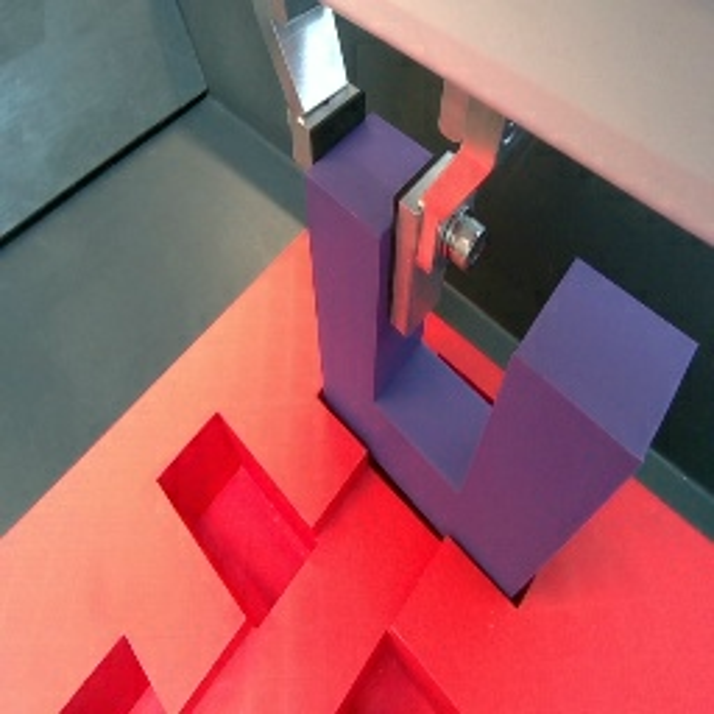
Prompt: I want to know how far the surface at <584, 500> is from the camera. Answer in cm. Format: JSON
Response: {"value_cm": 11.0}

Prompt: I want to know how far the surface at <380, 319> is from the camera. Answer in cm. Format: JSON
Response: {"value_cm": 14.6}

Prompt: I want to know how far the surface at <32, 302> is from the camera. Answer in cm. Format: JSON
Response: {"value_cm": 30.7}

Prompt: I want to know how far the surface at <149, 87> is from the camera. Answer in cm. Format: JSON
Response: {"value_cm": 38.1}

